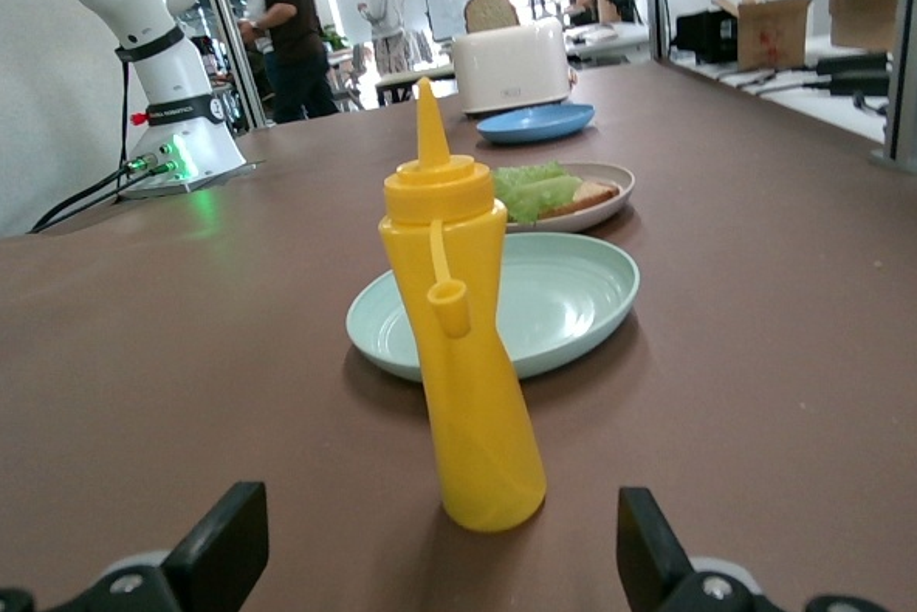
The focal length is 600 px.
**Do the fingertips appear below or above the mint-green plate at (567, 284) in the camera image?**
In the camera image, the fingertips are below the mint-green plate at (567, 284).

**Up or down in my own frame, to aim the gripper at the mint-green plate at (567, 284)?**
For pointing at the mint-green plate at (567, 284), the required vertical shift in the gripper frame is up.

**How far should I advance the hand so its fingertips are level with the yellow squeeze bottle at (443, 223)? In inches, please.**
That'd be 1.9 inches.

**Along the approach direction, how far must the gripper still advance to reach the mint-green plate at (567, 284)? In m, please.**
0.278 meters.

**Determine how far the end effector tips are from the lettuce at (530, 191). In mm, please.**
Estimated at 394 millimeters.

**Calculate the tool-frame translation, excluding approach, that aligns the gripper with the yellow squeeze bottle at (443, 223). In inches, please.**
It's 0.1 inches to the left and 2.9 inches up.

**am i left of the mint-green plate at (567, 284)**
Yes.

